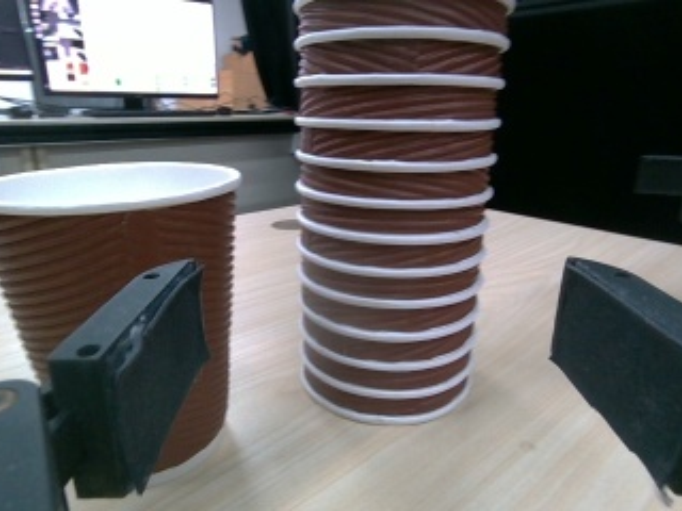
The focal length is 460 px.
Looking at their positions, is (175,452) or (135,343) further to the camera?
(175,452)

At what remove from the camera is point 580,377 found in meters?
0.09

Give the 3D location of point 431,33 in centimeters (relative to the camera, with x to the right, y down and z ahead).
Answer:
(3.1, -7.6, 15.7)

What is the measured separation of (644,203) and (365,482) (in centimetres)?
70.8

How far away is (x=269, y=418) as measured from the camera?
210 mm

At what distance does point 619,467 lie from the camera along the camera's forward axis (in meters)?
0.18

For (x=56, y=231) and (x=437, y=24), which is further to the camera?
(x=437, y=24)

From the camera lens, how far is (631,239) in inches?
19.83

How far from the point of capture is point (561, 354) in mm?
95

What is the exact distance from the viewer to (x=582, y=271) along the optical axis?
89 millimetres

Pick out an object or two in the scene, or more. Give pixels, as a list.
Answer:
- single cup (105, 288)

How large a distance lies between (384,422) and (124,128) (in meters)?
1.29

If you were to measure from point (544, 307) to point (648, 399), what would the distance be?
277 mm

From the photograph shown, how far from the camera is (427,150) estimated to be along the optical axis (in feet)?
0.56

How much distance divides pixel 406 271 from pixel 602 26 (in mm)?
725

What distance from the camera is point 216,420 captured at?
183 millimetres

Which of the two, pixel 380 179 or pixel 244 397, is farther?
pixel 244 397

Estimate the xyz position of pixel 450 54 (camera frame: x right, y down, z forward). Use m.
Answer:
(0.039, -0.071, 0.163)
